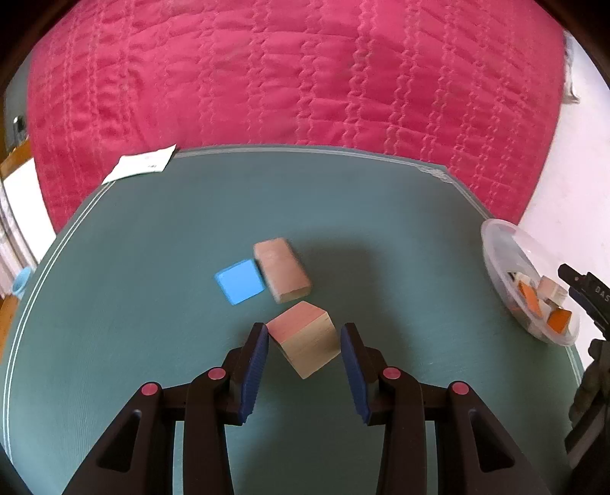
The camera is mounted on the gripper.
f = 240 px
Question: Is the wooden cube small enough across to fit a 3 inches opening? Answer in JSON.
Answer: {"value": true}

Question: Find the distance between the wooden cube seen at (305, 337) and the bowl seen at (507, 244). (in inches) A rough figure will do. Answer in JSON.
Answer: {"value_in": 15}

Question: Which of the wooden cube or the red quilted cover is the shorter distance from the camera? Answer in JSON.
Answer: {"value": "wooden cube"}

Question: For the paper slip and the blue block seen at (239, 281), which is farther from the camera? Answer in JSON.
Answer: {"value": "paper slip"}

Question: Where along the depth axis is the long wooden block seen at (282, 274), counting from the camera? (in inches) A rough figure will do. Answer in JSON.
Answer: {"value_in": 7}

